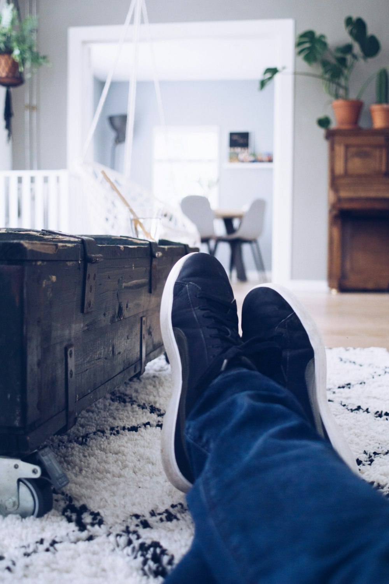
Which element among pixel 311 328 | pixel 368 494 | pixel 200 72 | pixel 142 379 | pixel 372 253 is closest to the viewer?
pixel 368 494

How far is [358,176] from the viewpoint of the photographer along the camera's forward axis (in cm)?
346

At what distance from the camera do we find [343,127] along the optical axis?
11.5 feet

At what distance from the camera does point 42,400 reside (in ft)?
1.77

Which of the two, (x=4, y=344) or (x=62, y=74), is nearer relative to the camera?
(x=4, y=344)

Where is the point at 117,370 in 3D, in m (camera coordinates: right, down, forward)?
(-0.13, 0.13, 0.82)

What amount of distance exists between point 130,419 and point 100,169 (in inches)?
62.7

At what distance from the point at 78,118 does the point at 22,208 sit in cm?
135

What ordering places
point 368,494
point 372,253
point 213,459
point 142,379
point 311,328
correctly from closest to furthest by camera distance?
point 368,494
point 213,459
point 311,328
point 142,379
point 372,253

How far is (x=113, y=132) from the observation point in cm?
627

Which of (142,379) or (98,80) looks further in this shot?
(98,80)

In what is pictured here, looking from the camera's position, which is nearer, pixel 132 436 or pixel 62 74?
pixel 132 436

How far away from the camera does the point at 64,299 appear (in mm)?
587

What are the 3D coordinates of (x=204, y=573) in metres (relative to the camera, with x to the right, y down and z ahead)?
(0.01, 0.21, 0.35)

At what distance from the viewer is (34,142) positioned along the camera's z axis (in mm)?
3842

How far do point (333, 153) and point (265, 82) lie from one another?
27.9 inches

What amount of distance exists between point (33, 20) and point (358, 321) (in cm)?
286

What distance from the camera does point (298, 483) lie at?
35 centimetres

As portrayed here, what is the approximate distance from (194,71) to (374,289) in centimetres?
380

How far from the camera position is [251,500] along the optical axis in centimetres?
36

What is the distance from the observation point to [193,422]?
51 centimetres

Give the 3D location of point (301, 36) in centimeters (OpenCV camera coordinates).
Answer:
(76, -181, 339)

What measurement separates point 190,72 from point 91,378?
5965 mm
